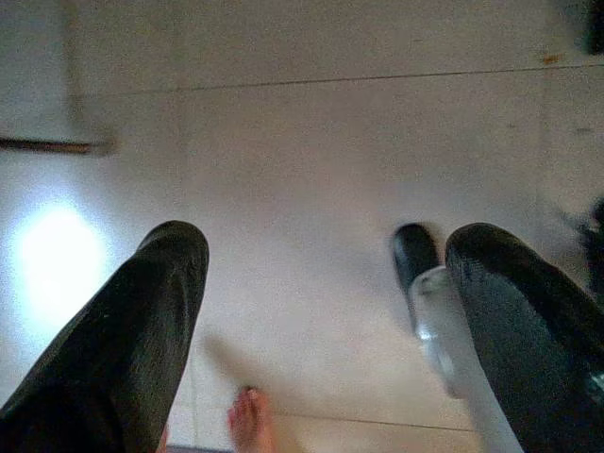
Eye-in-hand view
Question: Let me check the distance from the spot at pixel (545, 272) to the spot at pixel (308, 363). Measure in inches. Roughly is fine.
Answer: It comes to 25 inches.

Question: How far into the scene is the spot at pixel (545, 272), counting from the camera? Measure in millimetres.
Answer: The spot at pixel (545, 272) sits about 73 millimetres away.

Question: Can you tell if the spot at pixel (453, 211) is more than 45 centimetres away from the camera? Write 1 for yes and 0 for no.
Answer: 1

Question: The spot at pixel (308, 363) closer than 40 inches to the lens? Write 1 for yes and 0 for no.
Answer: 1

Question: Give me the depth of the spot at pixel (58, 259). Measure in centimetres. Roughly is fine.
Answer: Roughly 74 centimetres.

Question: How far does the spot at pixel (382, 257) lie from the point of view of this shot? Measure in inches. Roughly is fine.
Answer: 25 inches.

